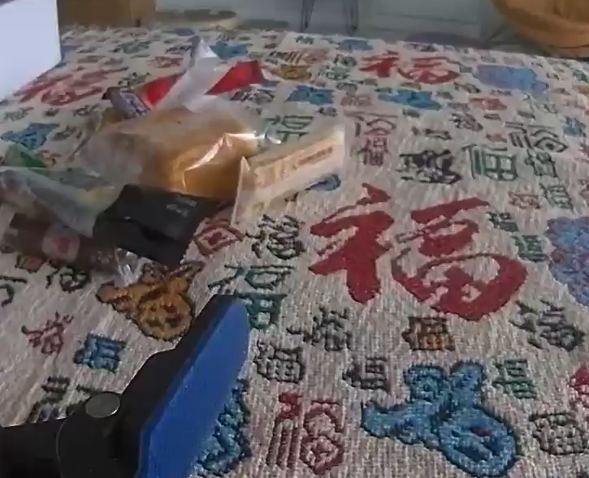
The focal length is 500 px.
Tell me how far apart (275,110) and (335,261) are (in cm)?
21.7

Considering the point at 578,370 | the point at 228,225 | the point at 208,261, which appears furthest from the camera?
the point at 228,225

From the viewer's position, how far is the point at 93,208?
25.6 cm

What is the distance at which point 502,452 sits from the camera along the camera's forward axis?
0.174 m

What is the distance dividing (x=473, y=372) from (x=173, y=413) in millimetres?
164

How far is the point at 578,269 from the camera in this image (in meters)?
0.258

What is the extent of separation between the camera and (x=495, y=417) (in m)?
0.188

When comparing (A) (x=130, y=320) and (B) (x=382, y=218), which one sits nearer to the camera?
(A) (x=130, y=320)

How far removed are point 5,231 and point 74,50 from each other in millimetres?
454

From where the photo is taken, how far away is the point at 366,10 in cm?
263.6

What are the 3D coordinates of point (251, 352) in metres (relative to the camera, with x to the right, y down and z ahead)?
(-0.021, 0.051, 0.225)

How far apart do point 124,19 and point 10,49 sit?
251.2cm

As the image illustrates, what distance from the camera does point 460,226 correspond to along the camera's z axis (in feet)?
0.985

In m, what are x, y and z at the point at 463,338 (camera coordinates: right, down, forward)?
(0.077, 0.048, 0.225)

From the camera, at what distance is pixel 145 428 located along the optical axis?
7.4 centimetres

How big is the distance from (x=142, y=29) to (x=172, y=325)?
0.625 metres

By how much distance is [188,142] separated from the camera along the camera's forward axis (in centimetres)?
29.0

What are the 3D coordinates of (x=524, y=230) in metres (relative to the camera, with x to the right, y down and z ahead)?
(0.144, -0.003, 0.294)

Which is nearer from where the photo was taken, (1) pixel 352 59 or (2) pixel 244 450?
(2) pixel 244 450

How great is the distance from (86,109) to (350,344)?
36.8cm

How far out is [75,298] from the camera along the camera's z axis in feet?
0.826

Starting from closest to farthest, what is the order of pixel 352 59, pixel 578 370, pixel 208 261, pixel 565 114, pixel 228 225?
pixel 578 370 → pixel 208 261 → pixel 228 225 → pixel 565 114 → pixel 352 59

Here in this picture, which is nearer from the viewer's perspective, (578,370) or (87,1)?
(578,370)
